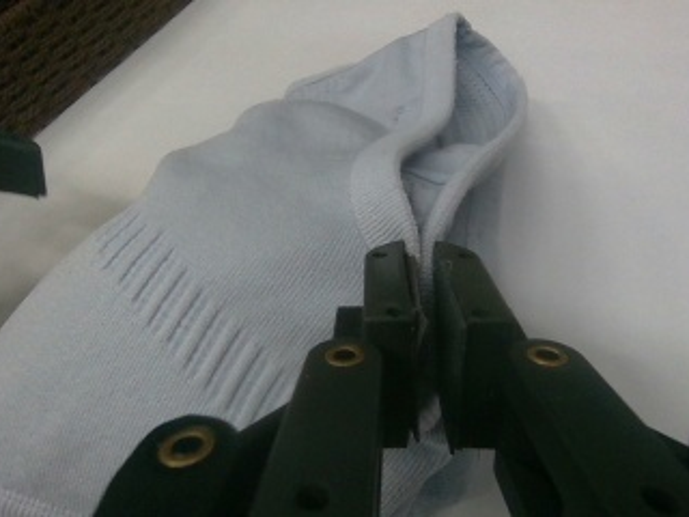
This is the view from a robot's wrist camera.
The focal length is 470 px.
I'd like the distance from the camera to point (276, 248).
That's 14.3 cm.

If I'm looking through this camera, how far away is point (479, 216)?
Roughly 21.7 cm from the viewpoint.

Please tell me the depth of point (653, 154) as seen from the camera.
20.9 cm.

